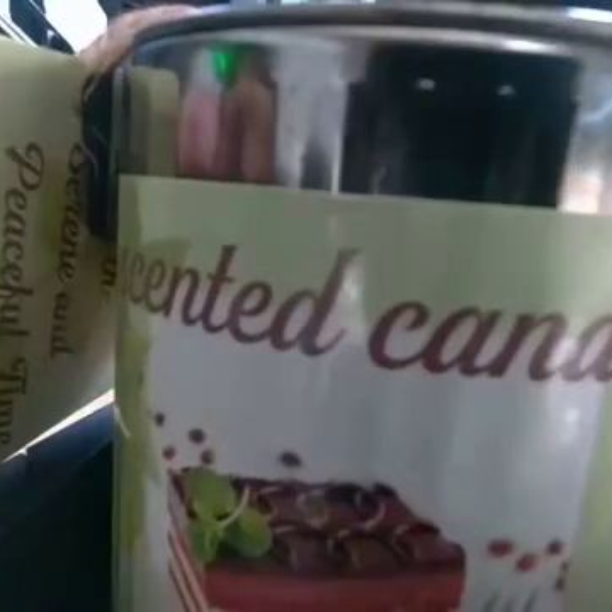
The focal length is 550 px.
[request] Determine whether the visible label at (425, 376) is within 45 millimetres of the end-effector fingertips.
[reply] No.
